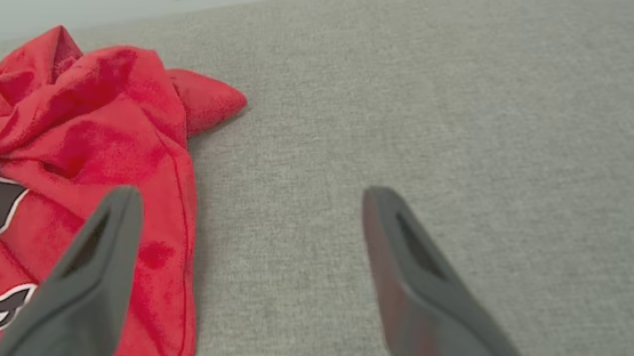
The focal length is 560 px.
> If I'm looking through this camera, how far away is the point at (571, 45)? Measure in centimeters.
34.2cm
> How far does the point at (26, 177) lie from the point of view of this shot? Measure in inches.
10.0in
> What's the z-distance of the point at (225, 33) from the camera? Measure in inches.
15.6in
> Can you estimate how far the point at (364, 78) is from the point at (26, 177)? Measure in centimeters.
19.2cm
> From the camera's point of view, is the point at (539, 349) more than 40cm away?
No
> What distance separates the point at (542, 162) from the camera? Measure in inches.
10.9in
